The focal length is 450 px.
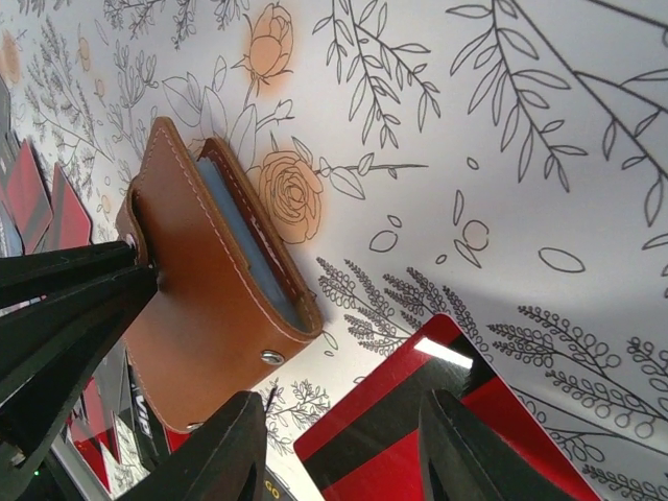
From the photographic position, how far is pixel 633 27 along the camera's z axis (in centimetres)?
6.4

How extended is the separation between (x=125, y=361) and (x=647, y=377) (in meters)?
0.244

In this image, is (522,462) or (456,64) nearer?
(522,462)

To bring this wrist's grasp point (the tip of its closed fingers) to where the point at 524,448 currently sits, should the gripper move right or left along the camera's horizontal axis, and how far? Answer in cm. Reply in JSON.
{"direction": "right", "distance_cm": 3.6}

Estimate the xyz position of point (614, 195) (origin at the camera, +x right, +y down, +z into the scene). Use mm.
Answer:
(45, -9, 70)

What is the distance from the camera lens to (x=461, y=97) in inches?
3.33

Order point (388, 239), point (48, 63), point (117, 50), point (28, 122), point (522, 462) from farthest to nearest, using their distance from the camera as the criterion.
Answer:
point (28, 122)
point (48, 63)
point (117, 50)
point (388, 239)
point (522, 462)

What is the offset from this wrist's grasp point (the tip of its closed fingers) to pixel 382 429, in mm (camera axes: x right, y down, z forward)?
(10, 13, 24)

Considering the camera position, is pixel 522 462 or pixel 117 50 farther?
pixel 117 50

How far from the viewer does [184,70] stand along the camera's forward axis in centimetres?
14.7

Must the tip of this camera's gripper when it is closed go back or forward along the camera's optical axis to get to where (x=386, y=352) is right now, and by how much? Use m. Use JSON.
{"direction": "forward", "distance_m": 0.017}

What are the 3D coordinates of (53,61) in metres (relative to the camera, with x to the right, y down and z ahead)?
(-0.142, -0.096, 0.227)

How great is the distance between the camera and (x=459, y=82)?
0.276 ft

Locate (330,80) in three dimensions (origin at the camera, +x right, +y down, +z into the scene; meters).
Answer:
(-0.001, -0.040, 0.106)

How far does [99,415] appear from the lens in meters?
0.311

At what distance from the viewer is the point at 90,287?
0.136 metres

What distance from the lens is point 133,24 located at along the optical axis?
16.3 cm

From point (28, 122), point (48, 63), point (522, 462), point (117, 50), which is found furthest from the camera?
point (28, 122)

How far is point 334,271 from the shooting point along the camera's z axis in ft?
0.389

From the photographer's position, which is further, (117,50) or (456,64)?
(117,50)

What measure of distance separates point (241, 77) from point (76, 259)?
0.076 metres

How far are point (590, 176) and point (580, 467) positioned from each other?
55mm

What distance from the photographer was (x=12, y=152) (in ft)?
1.025

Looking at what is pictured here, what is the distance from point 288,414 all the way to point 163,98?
0.119 meters

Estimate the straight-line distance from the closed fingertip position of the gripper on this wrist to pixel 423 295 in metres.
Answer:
0.030

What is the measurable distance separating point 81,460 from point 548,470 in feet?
1.409

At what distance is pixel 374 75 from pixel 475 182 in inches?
1.29
